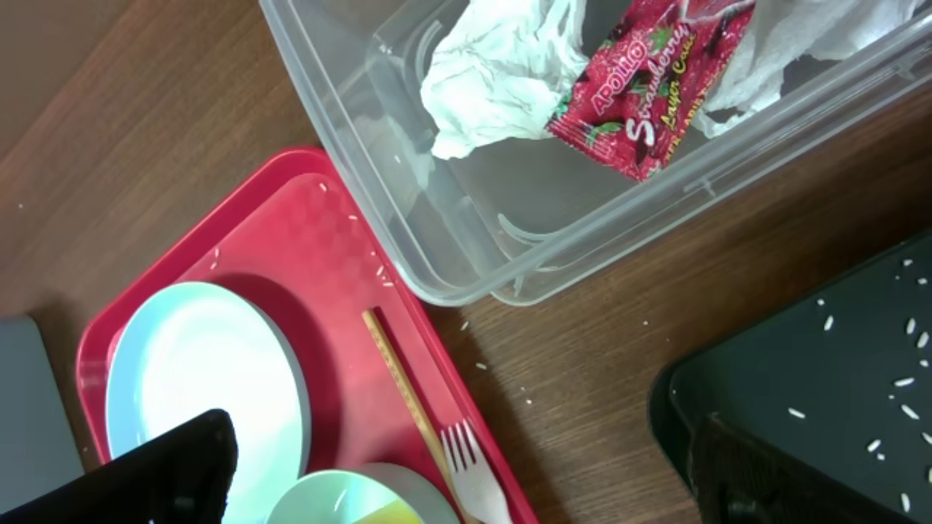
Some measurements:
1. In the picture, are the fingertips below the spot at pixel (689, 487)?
no
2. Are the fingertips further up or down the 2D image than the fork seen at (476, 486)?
up
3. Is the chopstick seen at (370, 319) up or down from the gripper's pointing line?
down
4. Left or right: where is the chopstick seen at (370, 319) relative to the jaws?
left
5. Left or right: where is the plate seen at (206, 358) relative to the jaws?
left
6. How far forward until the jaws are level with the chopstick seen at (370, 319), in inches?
7 inches
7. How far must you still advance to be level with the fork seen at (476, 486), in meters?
0.11 meters
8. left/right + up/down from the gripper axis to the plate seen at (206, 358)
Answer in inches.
7 inches to the left / 5 inches down
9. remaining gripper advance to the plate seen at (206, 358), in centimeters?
20 centimeters
